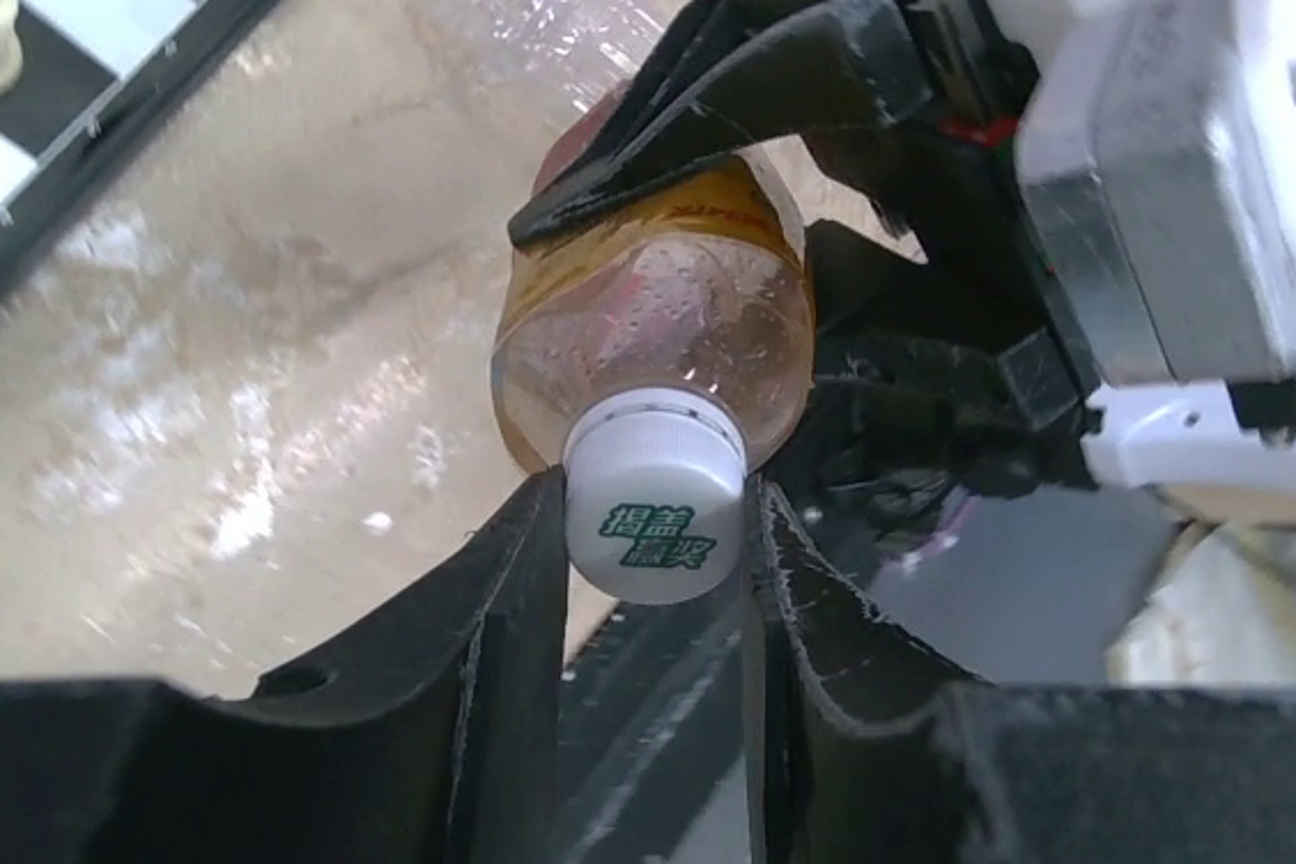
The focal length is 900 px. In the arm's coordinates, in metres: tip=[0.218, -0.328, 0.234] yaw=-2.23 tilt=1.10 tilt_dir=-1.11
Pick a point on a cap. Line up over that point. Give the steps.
Cap: pixel (653, 456)
Going straight down, the gripper lands at: (260, 449)
Error right in the image ≈ -0.011 m, after correcting for the viewing angle (in raw pixels, the point is right of the landing spot)
Error up in the image ≈ 0.006 m
Image right, in the arm's axes = (cos(yaw), sin(yaw)) = (cos(-2.23), sin(-2.23)) = (-0.612, -0.790)
Image up, in the arm's axes = (-sin(yaw), cos(yaw)) = (0.790, -0.612)
Move = error right × image right + error up × image up = -0.011 × (-0.612, -0.790) + 0.006 × (0.790, -0.612) = (0.011, 0.005) m
New position = tip + move = (0.218, -0.328) + (0.011, 0.005) = (0.229, -0.323) m
Distance to move = √(0.011² + 0.005²) = 0.012 m
Lined up before the move (within 0.02 m)? 0.012 < 0.02, so yes
